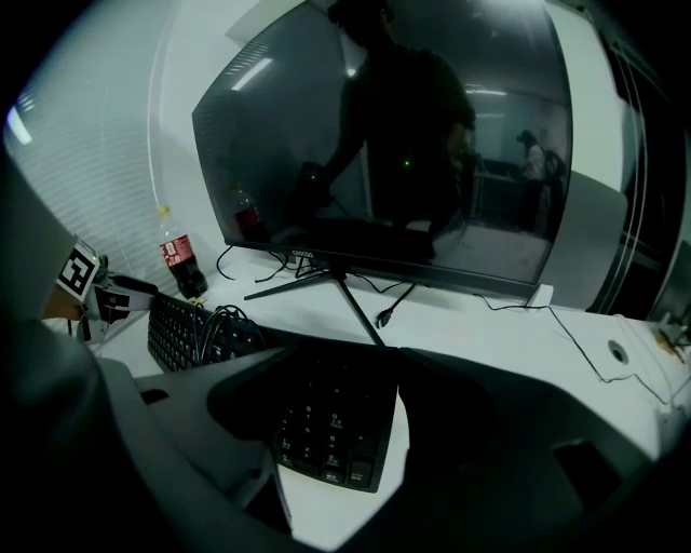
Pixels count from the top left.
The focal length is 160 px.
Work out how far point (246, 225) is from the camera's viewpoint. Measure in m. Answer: 0.296
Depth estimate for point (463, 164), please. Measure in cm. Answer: 10.6
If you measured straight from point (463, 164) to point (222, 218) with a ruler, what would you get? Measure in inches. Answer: 18.3
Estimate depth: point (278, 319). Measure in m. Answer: 0.278
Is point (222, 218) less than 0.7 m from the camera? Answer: Yes.
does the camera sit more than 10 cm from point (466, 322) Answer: Yes.
